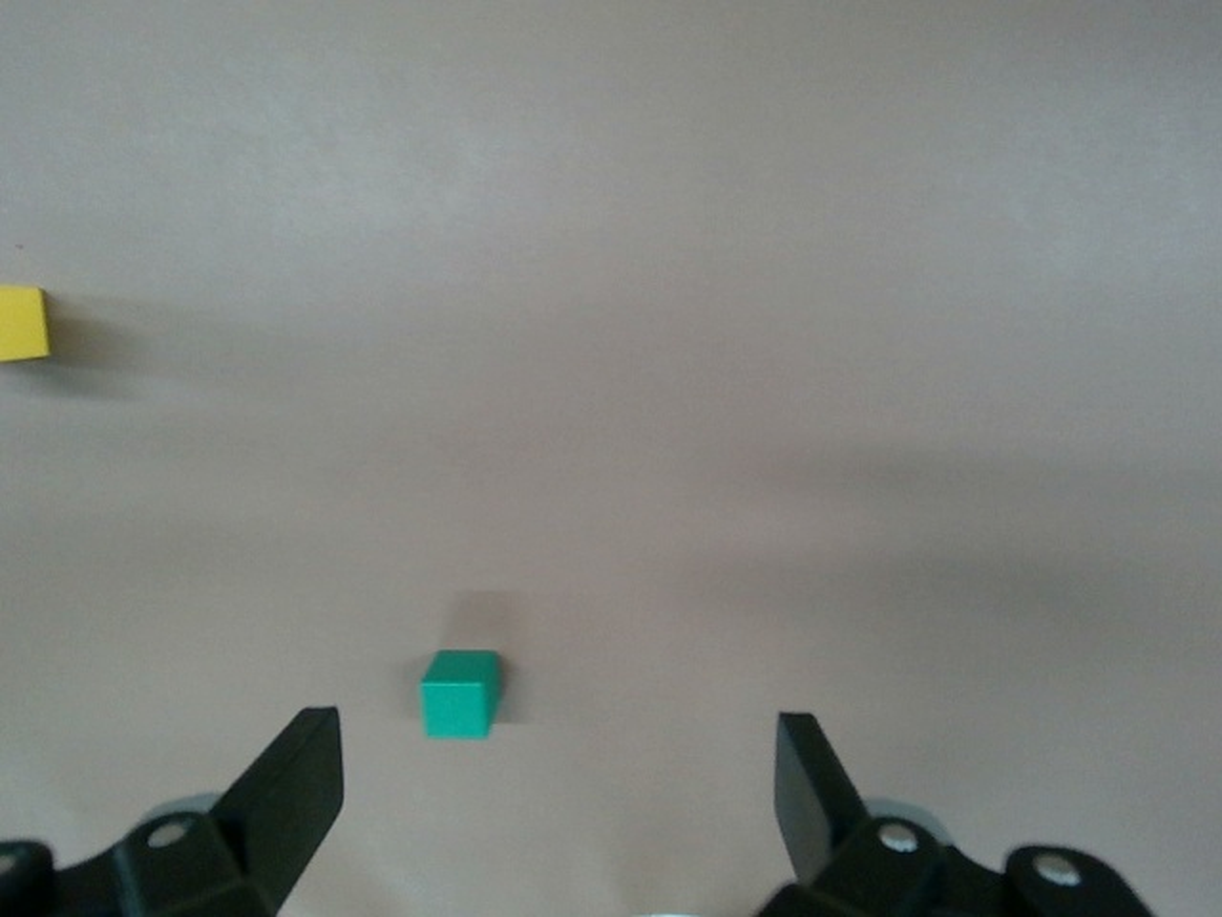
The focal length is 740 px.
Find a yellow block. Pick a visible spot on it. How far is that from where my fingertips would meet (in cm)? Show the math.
Where the fingertips would meet: at (567, 730), depth ≈ 16.4 cm
Yellow block: at (21, 321), depth ≈ 52.5 cm
Forward = object depth − fingertip depth = 52.5 − 16.4 = 36.1 cm
Right of the fingertips ≈ -41.6 cm
Down from the fingertips ≈ -16.0 cm
Total distance = √(forward² + right² + down²) = √(36.1² + (-41.6)² + (-16.0)²) = 57.4 cm
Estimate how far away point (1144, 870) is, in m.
0.623
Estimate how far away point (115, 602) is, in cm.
60.3
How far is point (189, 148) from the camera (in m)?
0.513
